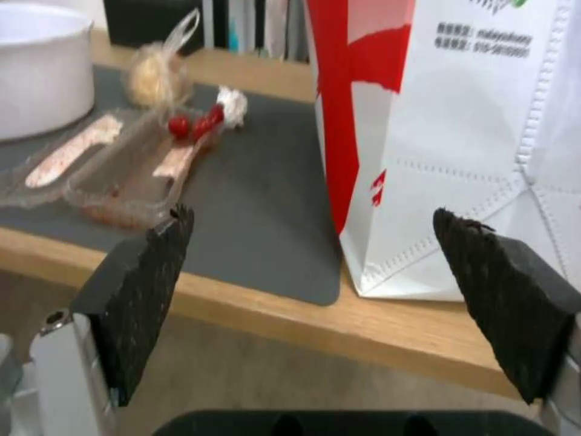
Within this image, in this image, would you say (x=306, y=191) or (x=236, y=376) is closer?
(x=306, y=191)

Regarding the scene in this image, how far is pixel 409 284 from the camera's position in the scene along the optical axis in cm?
25.0

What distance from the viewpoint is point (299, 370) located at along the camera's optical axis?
41.44 inches

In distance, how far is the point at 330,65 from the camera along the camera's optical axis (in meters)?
0.238

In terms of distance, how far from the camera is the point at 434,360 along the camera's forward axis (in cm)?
23.0

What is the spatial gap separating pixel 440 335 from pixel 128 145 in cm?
36.7

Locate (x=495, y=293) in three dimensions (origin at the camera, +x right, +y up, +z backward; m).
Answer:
(0.064, -0.018, -0.093)

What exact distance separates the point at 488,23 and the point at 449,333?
0.173 m

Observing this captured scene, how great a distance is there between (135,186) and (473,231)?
331 millimetres

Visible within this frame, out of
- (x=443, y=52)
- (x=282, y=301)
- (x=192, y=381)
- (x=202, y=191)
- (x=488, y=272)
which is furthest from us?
(x=192, y=381)

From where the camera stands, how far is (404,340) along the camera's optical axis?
9.21 inches

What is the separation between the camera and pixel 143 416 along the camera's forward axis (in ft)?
2.903

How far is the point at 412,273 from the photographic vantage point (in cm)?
24.7

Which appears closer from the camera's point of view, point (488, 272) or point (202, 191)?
point (488, 272)

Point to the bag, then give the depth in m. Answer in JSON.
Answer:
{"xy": [448, 138], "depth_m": 0.207}

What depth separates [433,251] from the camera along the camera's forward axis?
0.779ft

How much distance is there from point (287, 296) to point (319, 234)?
0.077m

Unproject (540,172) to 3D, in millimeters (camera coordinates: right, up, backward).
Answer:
(180, 24, -212)
